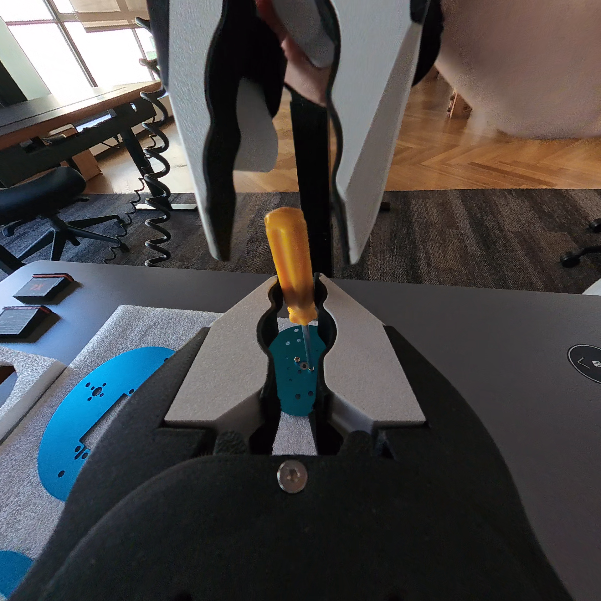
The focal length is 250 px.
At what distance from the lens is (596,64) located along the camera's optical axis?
15.9cm

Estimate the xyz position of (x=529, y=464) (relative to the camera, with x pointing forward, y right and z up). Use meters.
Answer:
(0.158, 0.144, -0.103)

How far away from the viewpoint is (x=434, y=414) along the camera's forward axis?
65 millimetres

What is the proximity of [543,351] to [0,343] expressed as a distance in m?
0.540

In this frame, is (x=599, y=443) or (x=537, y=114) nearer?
(x=599, y=443)

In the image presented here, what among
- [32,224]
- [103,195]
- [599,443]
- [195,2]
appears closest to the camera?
[195,2]

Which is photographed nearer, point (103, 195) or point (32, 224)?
point (32, 224)

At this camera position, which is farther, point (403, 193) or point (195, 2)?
point (403, 193)

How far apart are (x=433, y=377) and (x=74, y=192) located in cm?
195.2

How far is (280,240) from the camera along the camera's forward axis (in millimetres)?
98

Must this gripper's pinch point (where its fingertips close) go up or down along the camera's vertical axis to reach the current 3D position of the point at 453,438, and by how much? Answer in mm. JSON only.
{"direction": "down", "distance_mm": 47}

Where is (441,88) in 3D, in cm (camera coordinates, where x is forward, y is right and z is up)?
(366.7, 205.1, 308.0)

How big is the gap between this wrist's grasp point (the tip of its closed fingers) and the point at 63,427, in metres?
0.231

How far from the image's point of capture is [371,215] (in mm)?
82

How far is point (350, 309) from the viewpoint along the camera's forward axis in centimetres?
10.4

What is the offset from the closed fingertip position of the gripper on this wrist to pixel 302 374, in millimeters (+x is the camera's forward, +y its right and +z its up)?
(55, 2, -76)

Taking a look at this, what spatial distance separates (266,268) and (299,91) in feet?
4.235

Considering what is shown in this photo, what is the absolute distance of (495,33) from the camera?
6.17 inches

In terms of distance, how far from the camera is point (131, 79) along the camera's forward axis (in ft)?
12.136

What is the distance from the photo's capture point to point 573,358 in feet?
0.653

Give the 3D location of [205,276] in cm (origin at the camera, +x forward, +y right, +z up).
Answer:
(32.0, -12.0, 3.0)

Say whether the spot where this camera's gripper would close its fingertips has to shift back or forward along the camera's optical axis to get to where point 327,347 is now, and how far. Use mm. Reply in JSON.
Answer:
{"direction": "back", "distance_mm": 46}

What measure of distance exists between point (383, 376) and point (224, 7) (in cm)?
12.8

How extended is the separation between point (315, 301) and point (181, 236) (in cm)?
187.2

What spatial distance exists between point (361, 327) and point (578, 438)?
190 millimetres

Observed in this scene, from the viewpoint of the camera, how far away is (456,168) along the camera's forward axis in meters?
1.969

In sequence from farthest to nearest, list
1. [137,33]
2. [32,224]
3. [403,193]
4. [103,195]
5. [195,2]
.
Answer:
[137,33]
[103,195]
[32,224]
[403,193]
[195,2]
